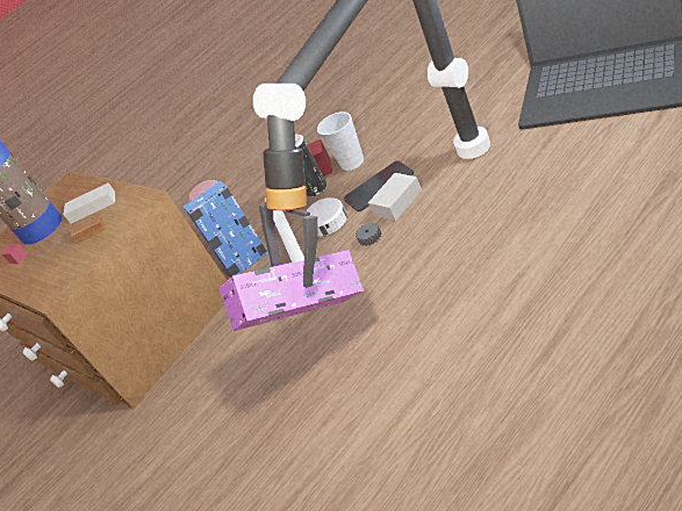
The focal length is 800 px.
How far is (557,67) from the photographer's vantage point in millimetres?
1691

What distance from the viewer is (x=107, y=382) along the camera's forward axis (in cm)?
141.2

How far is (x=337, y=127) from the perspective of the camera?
1.734 metres

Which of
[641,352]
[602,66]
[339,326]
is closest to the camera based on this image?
[641,352]

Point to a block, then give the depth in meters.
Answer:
(87, 229), 1.401 meters

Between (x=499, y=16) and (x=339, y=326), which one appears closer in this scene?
(x=339, y=326)

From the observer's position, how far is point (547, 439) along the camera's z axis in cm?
108.2

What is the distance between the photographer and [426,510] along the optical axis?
1076mm

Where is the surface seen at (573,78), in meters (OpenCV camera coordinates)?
(0.479, -0.365, 1.641)

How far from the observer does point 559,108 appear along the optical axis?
5.207 ft

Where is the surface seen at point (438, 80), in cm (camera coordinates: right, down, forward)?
(18.3, -32.8, 149.6)

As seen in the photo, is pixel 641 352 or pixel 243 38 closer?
pixel 641 352

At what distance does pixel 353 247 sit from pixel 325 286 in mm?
296

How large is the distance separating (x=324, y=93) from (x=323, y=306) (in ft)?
2.911

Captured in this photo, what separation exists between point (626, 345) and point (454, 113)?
0.602m

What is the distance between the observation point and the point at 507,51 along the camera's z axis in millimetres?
1840

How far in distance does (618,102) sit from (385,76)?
63.7 centimetres

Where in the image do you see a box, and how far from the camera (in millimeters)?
[288,290], 1223 millimeters

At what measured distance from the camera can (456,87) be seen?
1.505m
